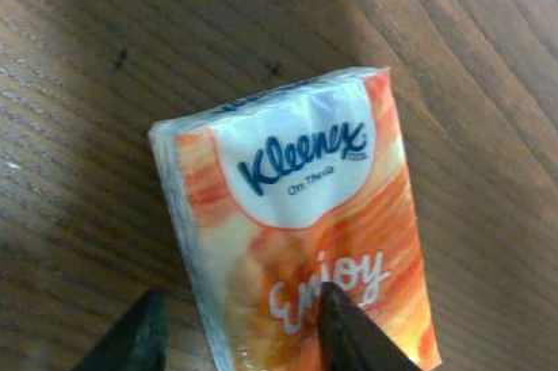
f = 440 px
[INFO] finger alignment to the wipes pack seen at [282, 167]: Right: 1 cm, then up: 4 cm
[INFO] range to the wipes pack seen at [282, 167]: 9 cm
